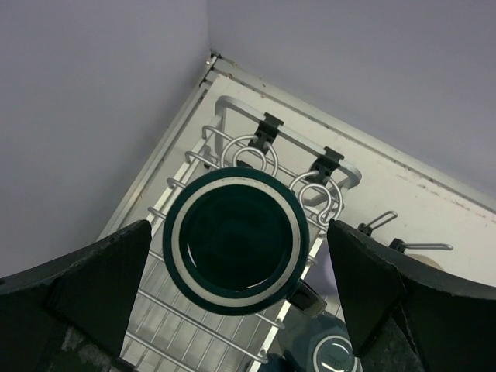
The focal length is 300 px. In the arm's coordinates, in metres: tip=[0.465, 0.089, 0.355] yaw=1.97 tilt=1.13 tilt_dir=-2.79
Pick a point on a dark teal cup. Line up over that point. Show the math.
Dark teal cup: at (236, 235)
Going straight down, the gripper lands at: (234, 242)
Error right in the picture: about 0.002 m
Error up in the picture: about 0.004 m
Picture right, in the arm's axes = (cos(yaw), sin(yaw)) = (cos(1.97), sin(1.97)) = (-0.389, 0.921)
Picture up, in the arm's axes = (-sin(yaw), cos(yaw)) = (-0.921, -0.389)
Move = error right * picture right + error up * picture up = 0.002 * (-0.389, 0.921) + 0.004 * (-0.921, -0.389) = (-0.004, 0.000) m
Goal = tip + move = (0.465, 0.089) + (-0.004, 0.000) = (0.461, 0.089) m
Length of the move = sqrt((-0.004)^2 + 0.000^2) = 0.004 m
Lined up to begin with (within 0.02 m)? 0.004 < 0.02, so yes
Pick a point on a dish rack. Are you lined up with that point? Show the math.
Dish rack: at (174, 336)
Going straight down, the gripper lands at: (234, 242)
Error right in the picture: about -0.068 m
Error up in the picture: about -0.102 m
Picture right, in the arm's axes = (cos(yaw), sin(yaw)) = (cos(1.97), sin(1.97)) = (-0.389, 0.921)
Picture up, in the arm's axes = (-sin(yaw), cos(yaw)) = (-0.921, -0.389)
Move = error right * picture right + error up * picture up = -0.068 * (-0.389, 0.921) + (-0.102) * (-0.921, -0.389) = (0.120, -0.023) m
Goal = tip + move = (0.465, 0.089) + (0.120, -0.023) = (0.585, 0.066) m
Length of the move = sqrt(0.120^2 + (-0.023)^2) = 0.122 m
Lined up (within 0.02 m)? 0.122 >= 0.02, so no
